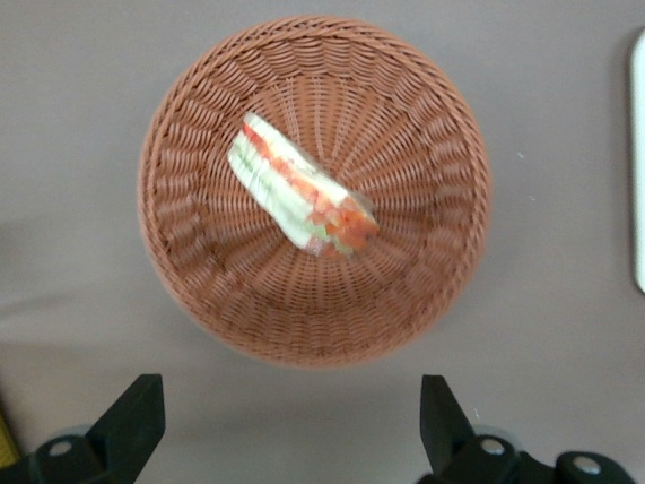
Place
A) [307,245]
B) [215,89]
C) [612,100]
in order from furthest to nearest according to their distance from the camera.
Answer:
[612,100] > [215,89] > [307,245]

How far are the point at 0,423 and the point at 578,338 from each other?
610 millimetres

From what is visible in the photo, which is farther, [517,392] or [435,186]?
[517,392]

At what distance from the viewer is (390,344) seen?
1.264 ft

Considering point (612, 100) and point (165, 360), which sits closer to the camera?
point (612, 100)

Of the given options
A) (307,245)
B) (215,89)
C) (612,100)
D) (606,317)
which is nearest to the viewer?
(307,245)

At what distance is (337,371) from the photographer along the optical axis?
18.08 inches

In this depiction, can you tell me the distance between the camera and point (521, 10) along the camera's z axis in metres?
0.38

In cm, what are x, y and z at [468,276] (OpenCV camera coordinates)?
(12.4, 2.9, 37.1)

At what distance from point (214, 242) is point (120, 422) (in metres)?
0.31

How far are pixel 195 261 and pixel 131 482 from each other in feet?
0.94

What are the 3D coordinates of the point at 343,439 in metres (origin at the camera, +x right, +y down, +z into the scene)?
(0.024, 0.216, 0.479)

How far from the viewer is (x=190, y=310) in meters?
0.39

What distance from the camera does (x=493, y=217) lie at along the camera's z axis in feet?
1.38

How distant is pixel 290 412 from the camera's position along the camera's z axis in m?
0.47

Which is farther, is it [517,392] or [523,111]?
[517,392]

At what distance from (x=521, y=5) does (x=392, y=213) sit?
21.2 cm

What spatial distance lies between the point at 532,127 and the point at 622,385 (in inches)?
11.55

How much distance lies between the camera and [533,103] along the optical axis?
395 millimetres

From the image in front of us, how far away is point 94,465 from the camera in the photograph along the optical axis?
10.0cm

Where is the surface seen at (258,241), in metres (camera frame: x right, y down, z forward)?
(-0.060, 0.000, 0.414)

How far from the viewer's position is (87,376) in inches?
18.26

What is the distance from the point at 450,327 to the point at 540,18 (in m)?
0.30
